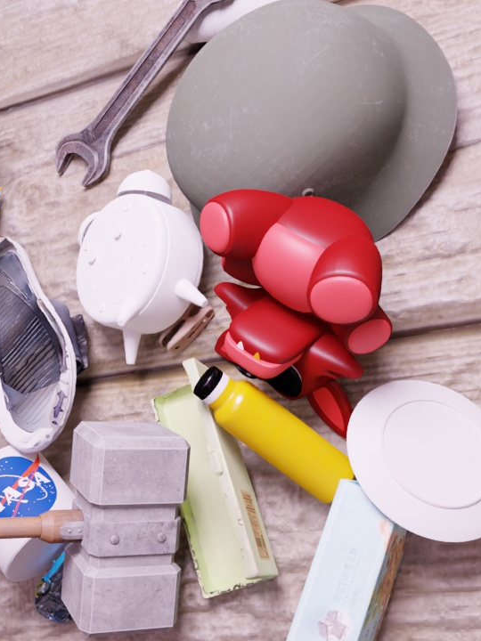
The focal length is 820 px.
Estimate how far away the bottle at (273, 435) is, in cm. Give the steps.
Opposite edges: (199, 378), (339, 483)
Real span ≈ 14.2 cm
Span in pixels = √((339 - 199)² + (483 - 378)²) = 175 px
Depth = focal length × real span / span in pixels = 820 × 14.2 / 175 = 66.5 cm
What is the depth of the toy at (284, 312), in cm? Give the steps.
Opposite edges: (332, 200), (332, 430)
Real span ≈ 18.4 cm
Span in pixels = 430 - 200 = 230 px
Depth = focal length × real span / span in pixels = 820 × 18.4 / 230 = 65.6 cm
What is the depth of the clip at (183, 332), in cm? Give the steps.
Opposite edges: (165, 349), (211, 305)
Real span ≈ 6.0 cm
Span in pixels = √((211 - 165)² + (349 - 305)²) = 64 px
Depth = focal length × real span / span in pixels = 820 × 6.0 / 64 = 76.9 cm
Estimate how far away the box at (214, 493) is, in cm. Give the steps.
Opposite edges: (183, 362), (248, 585)
Real span ≈ 20.0 cm
Span in pixels = √((248 - 183)² + (585 - 362)²) = 232 px
Depth = focal length × real span / span in pixels = 820 × 20.0 / 232 = 70.7 cm
